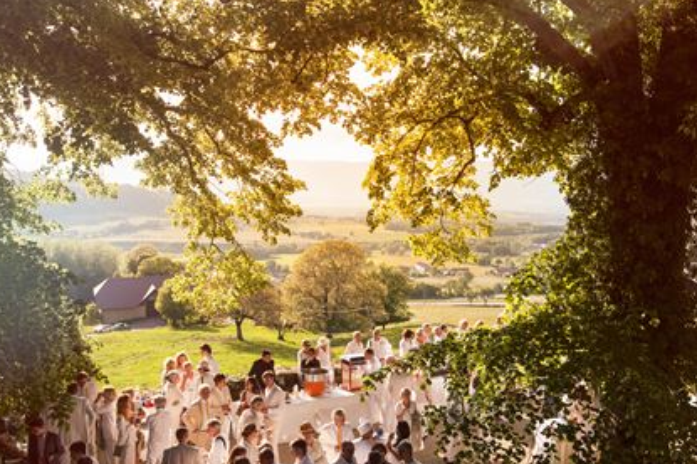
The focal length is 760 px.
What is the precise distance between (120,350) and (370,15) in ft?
72.8

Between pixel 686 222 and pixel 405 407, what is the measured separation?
5.92 m

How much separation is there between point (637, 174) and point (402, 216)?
5.14 metres

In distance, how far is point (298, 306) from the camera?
95.1 ft

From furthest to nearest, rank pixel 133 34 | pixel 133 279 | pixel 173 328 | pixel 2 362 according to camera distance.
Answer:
pixel 133 279, pixel 173 328, pixel 133 34, pixel 2 362

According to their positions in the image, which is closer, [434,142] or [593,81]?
[593,81]

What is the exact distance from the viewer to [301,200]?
1434 cm

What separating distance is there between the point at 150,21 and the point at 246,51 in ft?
4.65

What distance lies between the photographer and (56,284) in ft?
29.5

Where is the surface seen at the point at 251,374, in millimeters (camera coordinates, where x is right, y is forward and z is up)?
(-2131, 16666, -3117)

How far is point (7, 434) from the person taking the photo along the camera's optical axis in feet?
39.2

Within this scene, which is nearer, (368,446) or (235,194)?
(368,446)

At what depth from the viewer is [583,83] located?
35.4 feet

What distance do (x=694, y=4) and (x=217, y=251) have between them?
8.65m

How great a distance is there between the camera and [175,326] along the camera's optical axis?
116 feet

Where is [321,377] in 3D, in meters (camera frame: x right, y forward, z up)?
(-0.57, 16.28, -3.13)

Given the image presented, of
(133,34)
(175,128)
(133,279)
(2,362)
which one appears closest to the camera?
(2,362)

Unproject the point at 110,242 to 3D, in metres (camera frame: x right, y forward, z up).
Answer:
(-20.48, 66.41, -0.99)

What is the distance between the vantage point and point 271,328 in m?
32.0

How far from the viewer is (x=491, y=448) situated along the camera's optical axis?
8.81m

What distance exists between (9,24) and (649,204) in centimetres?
809

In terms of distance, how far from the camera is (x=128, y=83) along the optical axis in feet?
33.1
